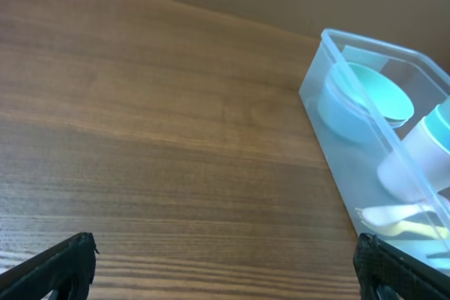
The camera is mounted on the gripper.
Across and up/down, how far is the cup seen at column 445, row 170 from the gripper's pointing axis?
22.5 cm right, then 6.7 cm down
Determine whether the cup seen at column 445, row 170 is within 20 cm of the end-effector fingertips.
no
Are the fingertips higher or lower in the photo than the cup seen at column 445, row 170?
lower
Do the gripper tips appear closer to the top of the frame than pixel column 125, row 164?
no
